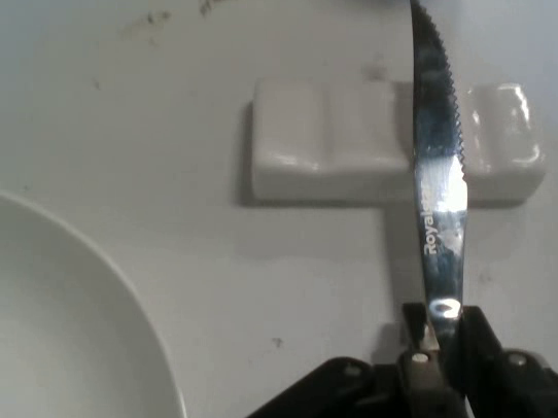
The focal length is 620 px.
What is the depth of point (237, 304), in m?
0.210
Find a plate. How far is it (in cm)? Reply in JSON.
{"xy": [93, 414], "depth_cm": 18.5}
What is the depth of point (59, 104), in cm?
23.1
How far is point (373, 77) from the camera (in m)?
0.251
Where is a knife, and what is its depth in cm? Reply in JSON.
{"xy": [440, 186], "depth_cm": 18.4}
